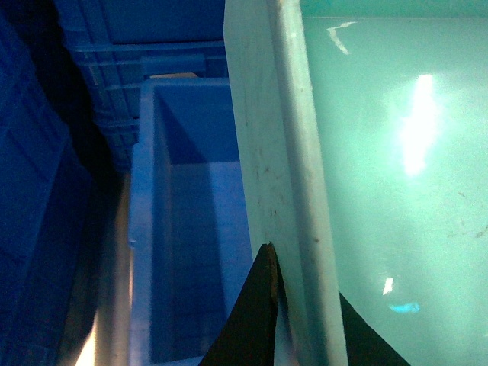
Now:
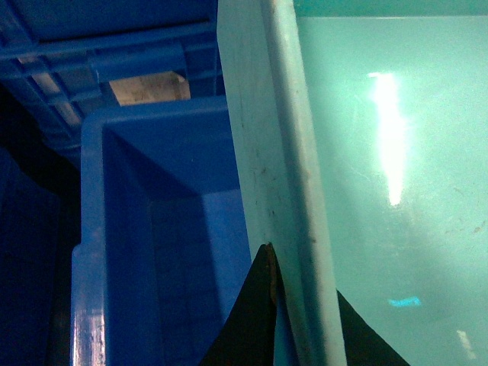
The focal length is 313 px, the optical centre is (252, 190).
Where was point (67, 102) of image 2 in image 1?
[119, 89]
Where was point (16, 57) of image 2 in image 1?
[96, 51]
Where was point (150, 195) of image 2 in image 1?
[172, 155]
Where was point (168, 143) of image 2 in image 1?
[192, 108]
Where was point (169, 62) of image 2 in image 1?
[196, 65]
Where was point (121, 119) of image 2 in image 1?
[165, 86]
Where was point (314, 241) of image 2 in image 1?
on the gripper
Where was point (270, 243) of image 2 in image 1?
on the gripper
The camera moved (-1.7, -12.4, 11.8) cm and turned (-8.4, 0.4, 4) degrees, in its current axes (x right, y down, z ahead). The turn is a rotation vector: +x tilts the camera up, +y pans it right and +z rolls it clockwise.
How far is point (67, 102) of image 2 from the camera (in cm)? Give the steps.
Same point in image 1: (119, 89)
Lens distortion: small
Without the rotation = (119, 89) rotated by (8.4, -0.4, -4) degrees = (100, 46)
Parallax in y = 46 - 102 = -56 px
Pixels from centre = 46 - 190 = -144 px
Depth = (focal length × move down - pixels from centre × move ahead) / parallax = (313 × (-12.4) - (-144) × 11.8) / (-56) = (-3881.2 - (-1699.2)) / (-56) = -2182 / (-56) = 39.0 cm
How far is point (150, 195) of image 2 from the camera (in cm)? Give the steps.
Same point in image 1: (172, 155)
Lens distortion: small
Without the rotation = (172, 155) rotated by (8.4, -0.4, -4) degrees = (164, 113)
Parallax in y = 113 - 195 = -82 px
Pixels from centre = 113 - 190 = -77 px
Depth = (focal length × move down - pixels from centre × move ahead) / parallax = (313 × (-12.4) - (-77) × 11.8) / (-82) = (-3881.2 - (-908.6)) / (-82) = -2972.6 / (-82) = 36.3 cm
